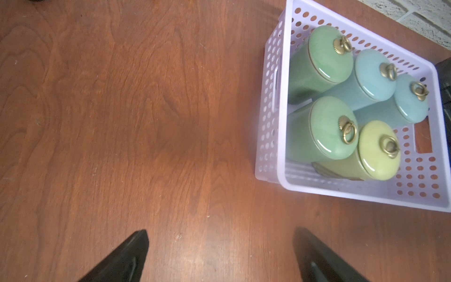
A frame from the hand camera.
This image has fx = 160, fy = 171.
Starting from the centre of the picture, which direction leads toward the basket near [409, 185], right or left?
right
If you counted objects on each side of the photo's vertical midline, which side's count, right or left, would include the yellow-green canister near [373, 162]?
right
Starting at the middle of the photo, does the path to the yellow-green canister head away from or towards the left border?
away from
